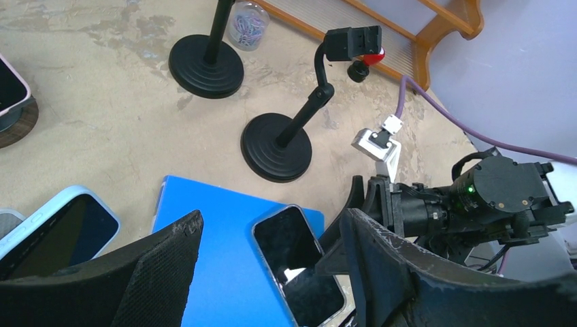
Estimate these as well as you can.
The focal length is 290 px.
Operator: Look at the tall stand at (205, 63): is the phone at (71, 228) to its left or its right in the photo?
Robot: Left
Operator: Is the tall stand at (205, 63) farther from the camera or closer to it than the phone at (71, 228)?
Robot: Farther
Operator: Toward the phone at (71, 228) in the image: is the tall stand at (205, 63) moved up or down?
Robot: Down
